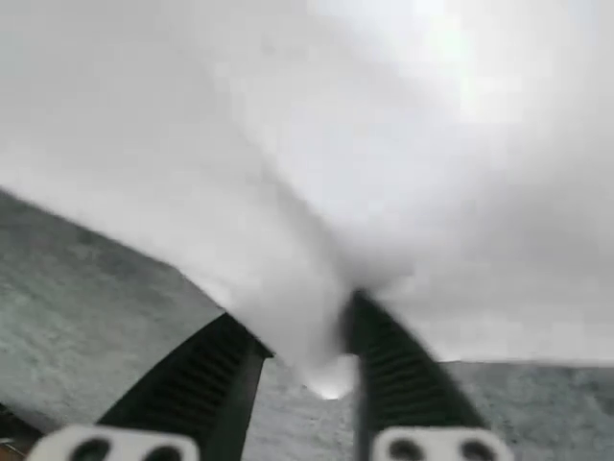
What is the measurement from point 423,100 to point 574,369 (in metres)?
0.098

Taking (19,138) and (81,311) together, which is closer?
(19,138)

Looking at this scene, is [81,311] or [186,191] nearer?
[186,191]

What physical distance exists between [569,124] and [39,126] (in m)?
0.114

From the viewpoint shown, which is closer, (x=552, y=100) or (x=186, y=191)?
(x=552, y=100)

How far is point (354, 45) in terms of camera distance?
8.0cm

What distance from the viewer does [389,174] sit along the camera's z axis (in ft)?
0.327

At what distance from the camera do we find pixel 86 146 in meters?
0.103

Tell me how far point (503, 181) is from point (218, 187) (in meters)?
0.067

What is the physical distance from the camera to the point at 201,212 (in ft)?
0.373

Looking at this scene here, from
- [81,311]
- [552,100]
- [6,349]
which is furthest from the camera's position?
[6,349]

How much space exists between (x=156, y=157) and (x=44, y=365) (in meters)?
0.122

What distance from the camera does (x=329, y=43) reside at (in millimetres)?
80

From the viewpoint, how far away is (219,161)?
0.339 feet

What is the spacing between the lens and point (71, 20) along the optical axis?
0.270 feet

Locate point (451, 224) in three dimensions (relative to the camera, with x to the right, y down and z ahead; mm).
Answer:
(33, -2, 106)

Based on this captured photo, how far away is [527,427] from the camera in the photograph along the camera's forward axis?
15.4 centimetres

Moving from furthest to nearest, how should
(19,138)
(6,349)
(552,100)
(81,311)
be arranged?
1. (6,349)
2. (81,311)
3. (19,138)
4. (552,100)

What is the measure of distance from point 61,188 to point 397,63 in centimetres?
8.9

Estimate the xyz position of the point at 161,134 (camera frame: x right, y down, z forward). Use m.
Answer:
(-0.036, -0.022, 0.100)

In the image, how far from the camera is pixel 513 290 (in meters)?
0.116

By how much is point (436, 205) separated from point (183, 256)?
0.070m

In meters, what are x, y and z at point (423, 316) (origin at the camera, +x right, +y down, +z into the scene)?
(0.030, 0.024, 0.121)
